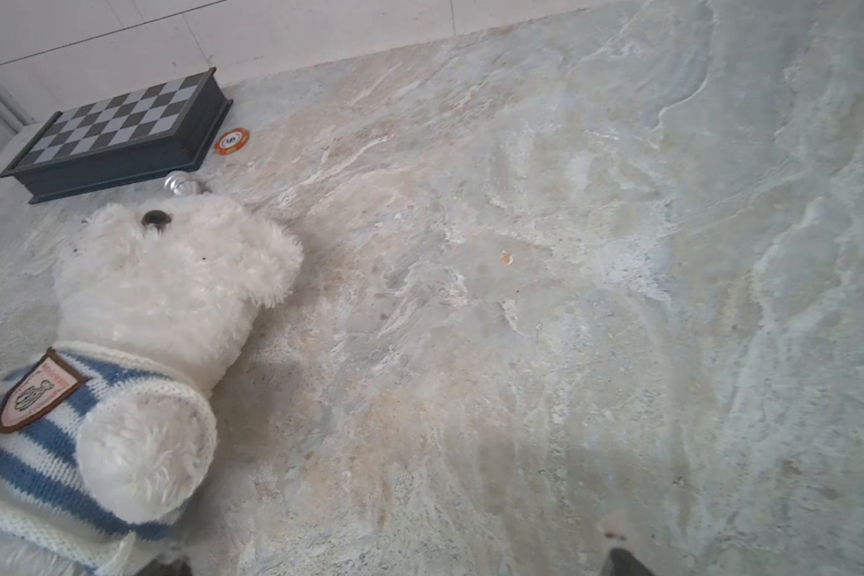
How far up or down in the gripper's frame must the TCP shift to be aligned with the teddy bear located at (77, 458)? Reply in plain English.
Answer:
The up/down move of the end effector in its own frame that lines it up with the teddy bear located at (77, 458) is 3.3 centimetres down.
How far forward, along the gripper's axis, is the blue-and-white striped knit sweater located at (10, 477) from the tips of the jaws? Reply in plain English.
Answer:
It's 7.3 centimetres.
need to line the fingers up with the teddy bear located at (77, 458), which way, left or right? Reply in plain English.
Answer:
Pretty sure it's left.
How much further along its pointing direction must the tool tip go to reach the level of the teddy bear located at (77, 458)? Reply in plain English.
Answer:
Roughly 7.3 centimetres.
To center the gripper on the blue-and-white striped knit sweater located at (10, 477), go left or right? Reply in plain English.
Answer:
I'm going with left.
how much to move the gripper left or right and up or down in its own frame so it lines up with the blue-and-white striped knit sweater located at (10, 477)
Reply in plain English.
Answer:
The gripper should go 15.6 centimetres left and 4.3 centimetres down.
